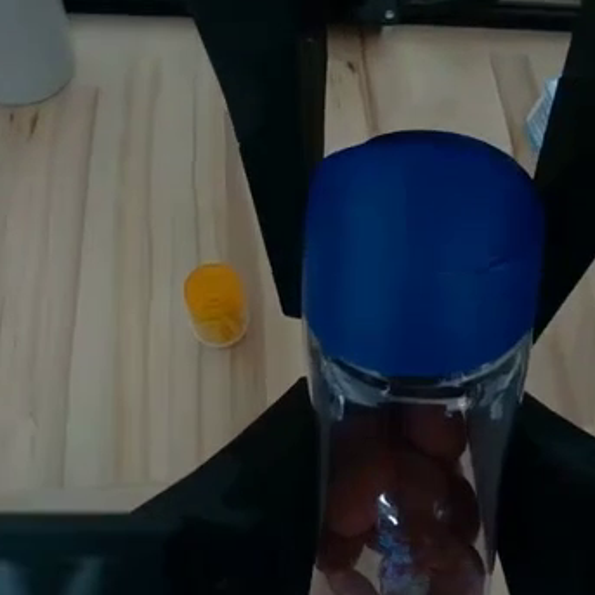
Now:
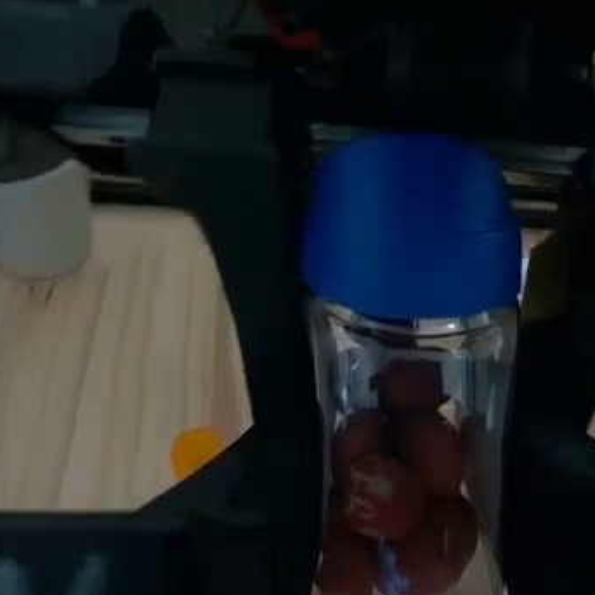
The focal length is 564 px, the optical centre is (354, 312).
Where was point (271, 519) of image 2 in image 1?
on the gripper
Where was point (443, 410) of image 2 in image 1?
moved
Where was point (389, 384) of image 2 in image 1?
moved
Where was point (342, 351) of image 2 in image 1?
moved
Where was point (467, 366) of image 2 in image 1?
moved
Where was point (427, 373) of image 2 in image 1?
moved
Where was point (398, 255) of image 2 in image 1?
moved
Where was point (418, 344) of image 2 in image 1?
moved
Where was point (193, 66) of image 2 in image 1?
moved
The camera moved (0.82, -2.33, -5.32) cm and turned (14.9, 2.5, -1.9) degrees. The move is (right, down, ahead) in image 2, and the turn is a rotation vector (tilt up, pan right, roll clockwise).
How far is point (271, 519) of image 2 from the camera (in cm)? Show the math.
Match in image 1: it moves with the camera, so can't triangulate
Depth ≈ 5.8 cm
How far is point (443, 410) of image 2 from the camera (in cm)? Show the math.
Match in image 1: it moved, so can't triangulate
Depth ≈ 7.9 cm
